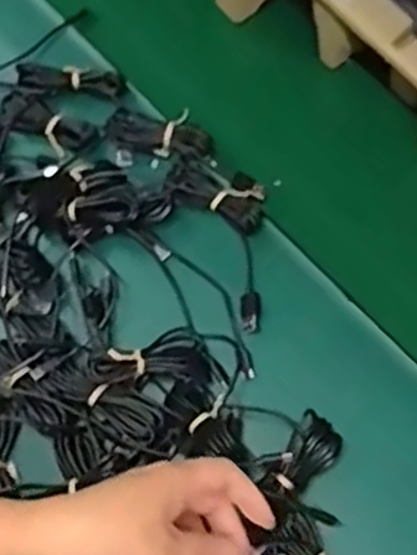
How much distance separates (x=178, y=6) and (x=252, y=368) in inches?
15.05

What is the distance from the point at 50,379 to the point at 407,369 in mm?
268

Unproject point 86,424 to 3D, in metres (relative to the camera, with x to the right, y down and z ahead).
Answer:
(-0.088, 0.108, 0.599)

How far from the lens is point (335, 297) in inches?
24.45

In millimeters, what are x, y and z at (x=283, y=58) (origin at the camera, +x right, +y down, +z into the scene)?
(71, -204, 754)

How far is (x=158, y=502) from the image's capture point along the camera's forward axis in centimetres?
40.2

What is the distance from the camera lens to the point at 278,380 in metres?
0.607

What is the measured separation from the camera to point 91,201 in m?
0.650

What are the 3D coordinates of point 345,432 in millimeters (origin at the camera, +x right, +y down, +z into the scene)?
(104, 118, 599)

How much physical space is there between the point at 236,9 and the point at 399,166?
20.3 cm

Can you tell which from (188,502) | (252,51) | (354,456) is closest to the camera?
(188,502)

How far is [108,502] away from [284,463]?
197mm

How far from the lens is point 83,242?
0.655m

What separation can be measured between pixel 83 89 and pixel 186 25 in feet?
0.485

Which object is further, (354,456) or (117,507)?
(354,456)

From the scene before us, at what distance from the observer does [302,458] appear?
57.0 centimetres

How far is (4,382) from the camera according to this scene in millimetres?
607

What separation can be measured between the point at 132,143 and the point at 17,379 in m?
0.212

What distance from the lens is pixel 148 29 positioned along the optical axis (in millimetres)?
811

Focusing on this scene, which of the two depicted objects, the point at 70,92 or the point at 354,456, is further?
the point at 70,92

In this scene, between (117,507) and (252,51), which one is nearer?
(117,507)

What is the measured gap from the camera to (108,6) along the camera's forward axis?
0.825 metres

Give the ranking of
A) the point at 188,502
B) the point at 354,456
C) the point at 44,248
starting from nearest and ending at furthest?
the point at 188,502, the point at 354,456, the point at 44,248
